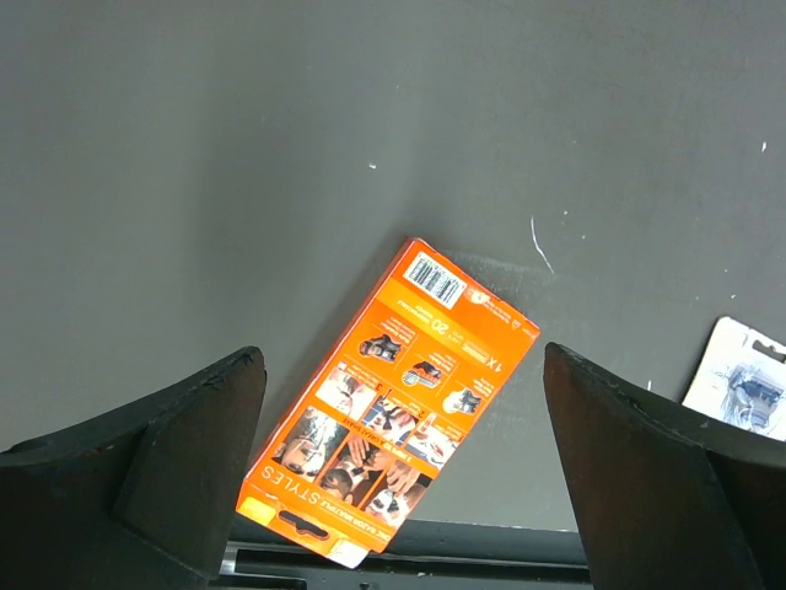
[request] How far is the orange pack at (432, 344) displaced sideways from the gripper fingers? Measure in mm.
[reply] 18mm to the right
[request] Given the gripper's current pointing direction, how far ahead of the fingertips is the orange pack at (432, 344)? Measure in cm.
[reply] 8.0cm
